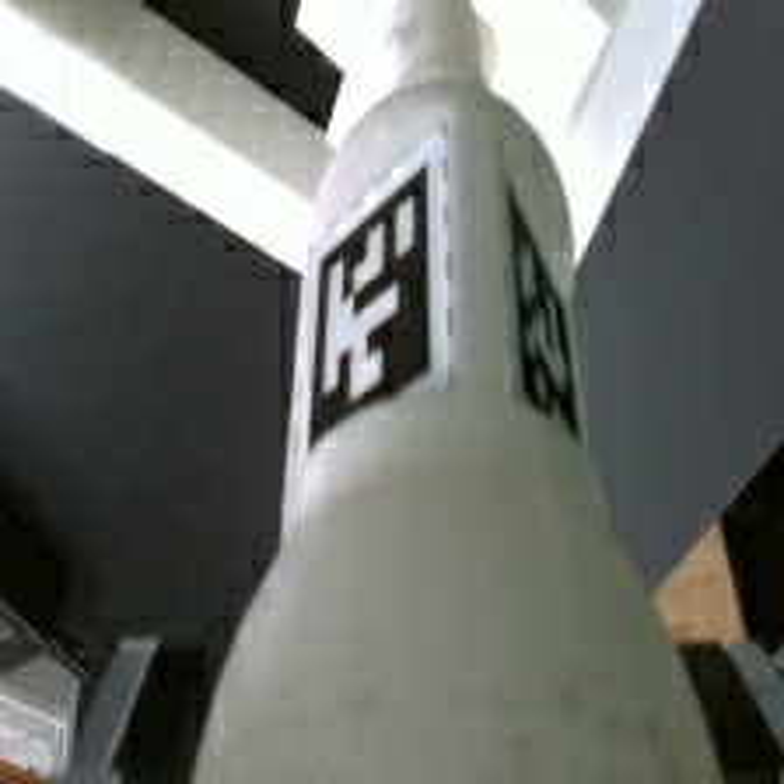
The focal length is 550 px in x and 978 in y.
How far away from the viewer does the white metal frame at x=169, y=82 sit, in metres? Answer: 0.203
